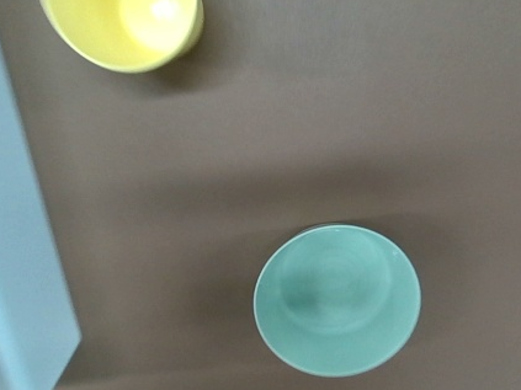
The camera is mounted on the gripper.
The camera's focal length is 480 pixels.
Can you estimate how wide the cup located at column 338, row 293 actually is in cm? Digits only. 12.3
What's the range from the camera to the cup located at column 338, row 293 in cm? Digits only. 38.7
